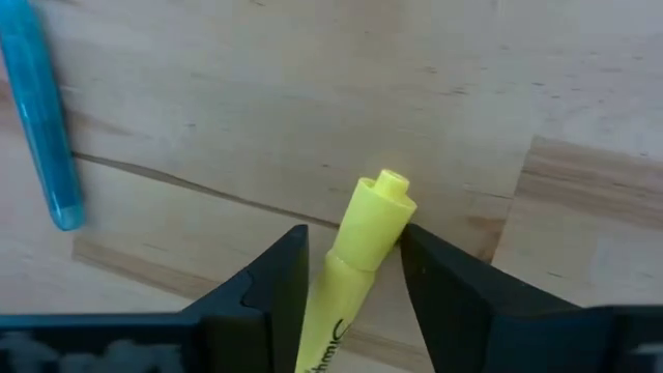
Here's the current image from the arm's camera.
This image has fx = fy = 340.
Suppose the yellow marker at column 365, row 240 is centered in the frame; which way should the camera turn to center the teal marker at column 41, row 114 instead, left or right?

Left

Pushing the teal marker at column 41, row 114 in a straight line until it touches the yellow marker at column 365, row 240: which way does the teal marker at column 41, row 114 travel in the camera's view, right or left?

Right

